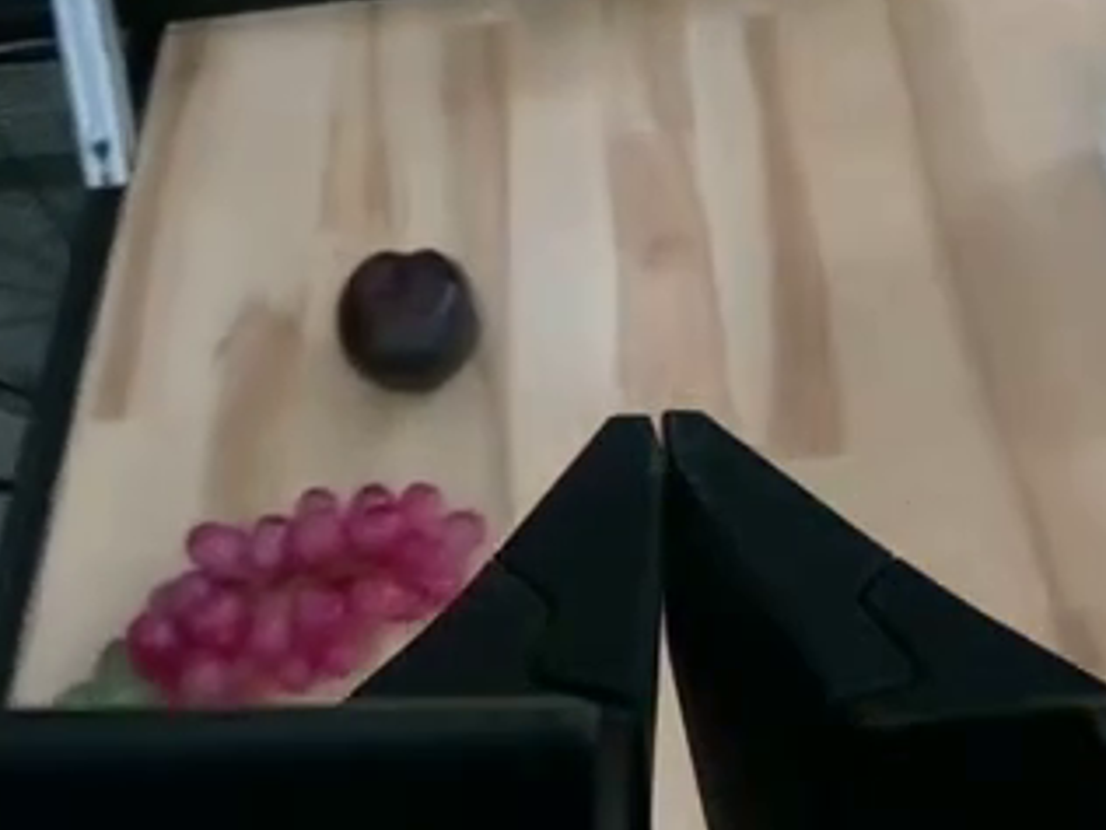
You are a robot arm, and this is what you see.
Question: Set the gripper width for the dark round fruit: how wide is it?
Answer: ~5.4 centimeters.

Question: Could you estimate how far the dark round fruit is from the camera?
Answer: ~43.5 centimeters.

